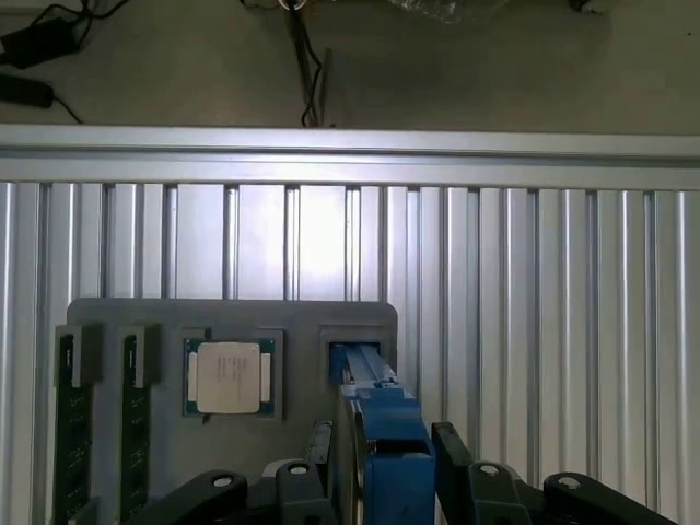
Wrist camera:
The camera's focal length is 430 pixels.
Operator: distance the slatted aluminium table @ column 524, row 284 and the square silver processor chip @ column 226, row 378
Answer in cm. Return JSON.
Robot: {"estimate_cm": 19.8}
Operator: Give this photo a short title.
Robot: Computer Parts on a Grey Tray
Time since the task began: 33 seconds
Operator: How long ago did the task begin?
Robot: The task began 33 seconds ago.
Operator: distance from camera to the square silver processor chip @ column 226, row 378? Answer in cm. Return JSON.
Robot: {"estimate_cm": 25.0}
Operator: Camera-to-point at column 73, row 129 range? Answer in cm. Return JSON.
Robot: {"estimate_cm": 27.3}
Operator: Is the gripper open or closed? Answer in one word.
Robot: Open
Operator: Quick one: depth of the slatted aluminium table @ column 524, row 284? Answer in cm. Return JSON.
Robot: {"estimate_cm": 28.5}
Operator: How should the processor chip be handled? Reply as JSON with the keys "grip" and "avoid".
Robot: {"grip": "hold it gently by its edges", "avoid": "touching the contacts underneath"}
